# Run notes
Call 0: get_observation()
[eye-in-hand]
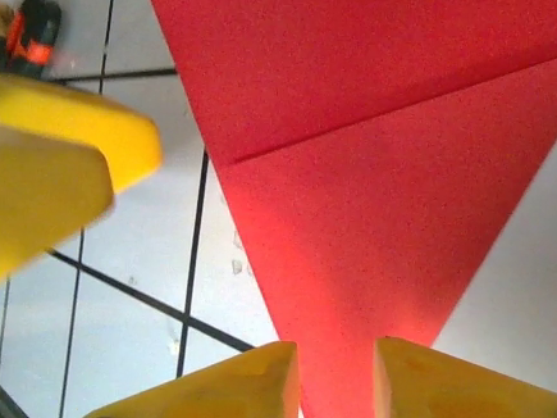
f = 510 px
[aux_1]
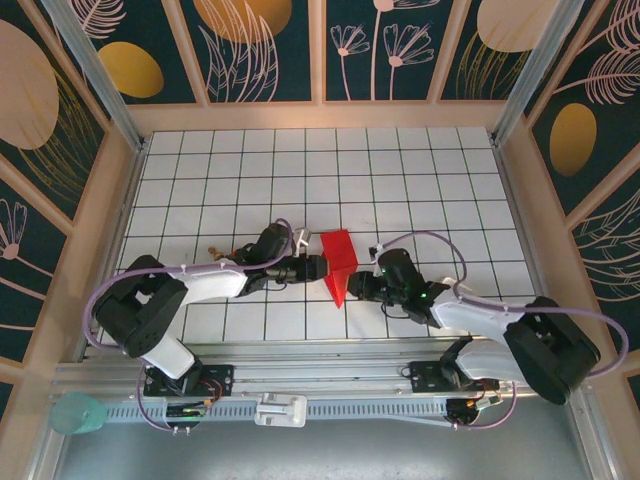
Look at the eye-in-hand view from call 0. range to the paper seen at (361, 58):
119 mm
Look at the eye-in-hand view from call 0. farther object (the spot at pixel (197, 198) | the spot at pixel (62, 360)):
The spot at pixel (62, 360)
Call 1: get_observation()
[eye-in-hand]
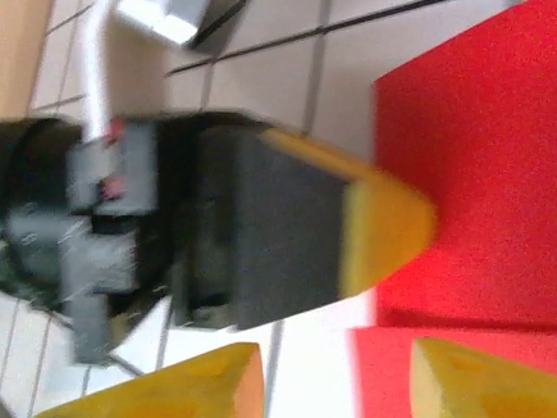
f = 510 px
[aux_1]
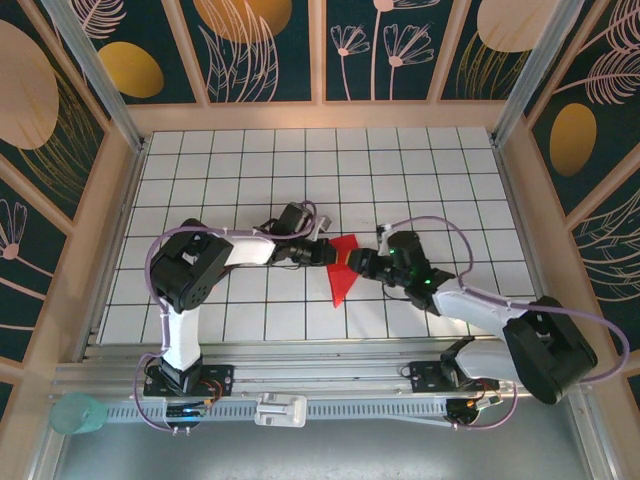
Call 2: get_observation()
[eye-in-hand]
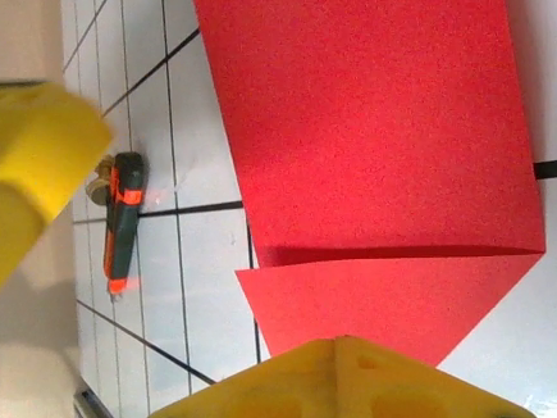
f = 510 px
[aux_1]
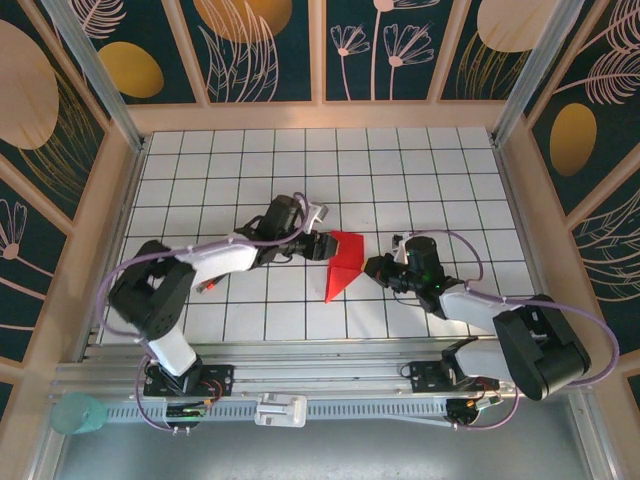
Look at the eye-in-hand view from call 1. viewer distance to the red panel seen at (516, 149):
152 mm
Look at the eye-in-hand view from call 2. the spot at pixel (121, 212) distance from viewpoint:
397 mm
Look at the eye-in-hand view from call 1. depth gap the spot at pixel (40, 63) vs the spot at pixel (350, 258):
495 mm
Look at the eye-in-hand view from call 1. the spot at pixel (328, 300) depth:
150 mm
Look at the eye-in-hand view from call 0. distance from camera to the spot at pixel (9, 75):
169 mm
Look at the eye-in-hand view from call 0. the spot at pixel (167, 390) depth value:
75 mm
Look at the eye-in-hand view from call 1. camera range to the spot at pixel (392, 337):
180 mm
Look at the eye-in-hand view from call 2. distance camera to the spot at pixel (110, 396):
548 mm
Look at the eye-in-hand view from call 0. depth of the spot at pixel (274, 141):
124 mm
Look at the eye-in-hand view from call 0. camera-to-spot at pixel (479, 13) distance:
112 mm
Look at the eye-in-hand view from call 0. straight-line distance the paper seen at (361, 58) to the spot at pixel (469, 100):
28 mm
